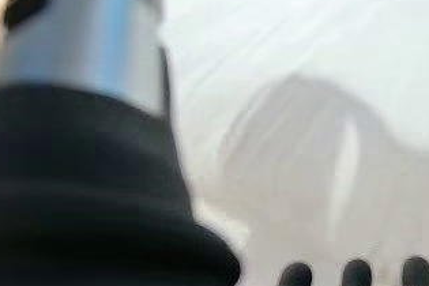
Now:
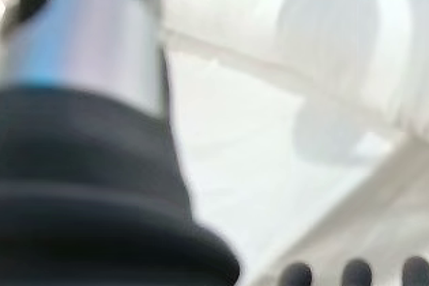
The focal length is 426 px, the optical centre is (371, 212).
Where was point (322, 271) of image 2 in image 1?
out of view
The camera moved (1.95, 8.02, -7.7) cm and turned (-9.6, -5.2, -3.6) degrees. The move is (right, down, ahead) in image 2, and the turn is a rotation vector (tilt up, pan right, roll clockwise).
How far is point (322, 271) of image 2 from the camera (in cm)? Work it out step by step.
In image 1: out of view, so can't triangulate
Depth by eye: about 45.3 cm
